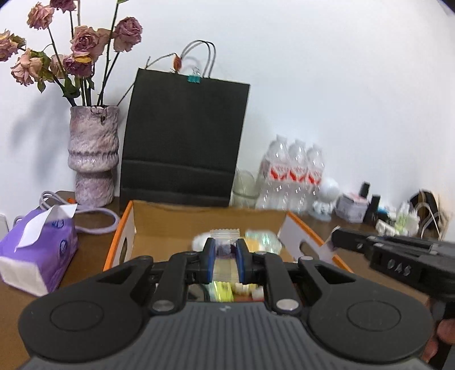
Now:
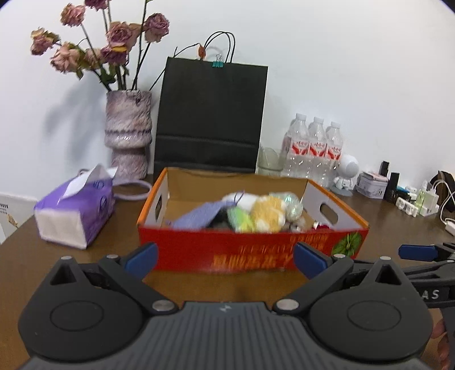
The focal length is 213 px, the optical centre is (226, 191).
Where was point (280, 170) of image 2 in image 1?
[256, 196]
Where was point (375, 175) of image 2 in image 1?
[355, 198]
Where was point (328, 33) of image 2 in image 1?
[316, 47]
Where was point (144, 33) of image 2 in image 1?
[113, 40]
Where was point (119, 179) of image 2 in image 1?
[83, 206]
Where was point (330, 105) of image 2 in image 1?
[312, 126]
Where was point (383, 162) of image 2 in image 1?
[364, 184]
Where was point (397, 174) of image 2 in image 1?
[378, 197]
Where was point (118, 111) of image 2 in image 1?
[81, 130]
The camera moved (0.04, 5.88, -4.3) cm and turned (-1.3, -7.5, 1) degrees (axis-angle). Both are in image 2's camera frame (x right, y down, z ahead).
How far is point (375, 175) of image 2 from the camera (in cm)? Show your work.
Match in image 1: (355, 198)
Lens distortion: too large to triangulate
Depth ≈ 64.8 cm
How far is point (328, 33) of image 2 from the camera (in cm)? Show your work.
Match in image 1: (316, 47)
Lens distortion: too large to triangulate
Depth ≈ 49.7 cm
